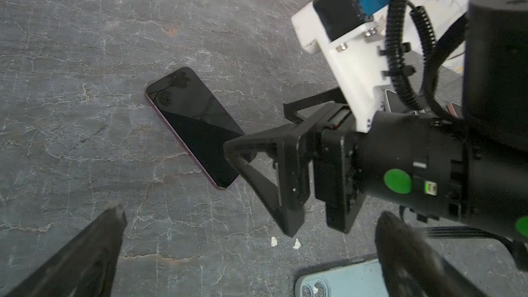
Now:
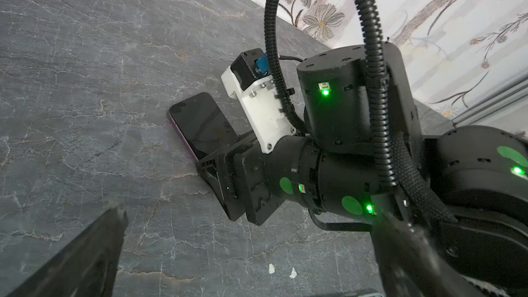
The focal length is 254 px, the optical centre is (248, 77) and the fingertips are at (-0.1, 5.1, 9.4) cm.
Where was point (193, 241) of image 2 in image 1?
[190, 220]
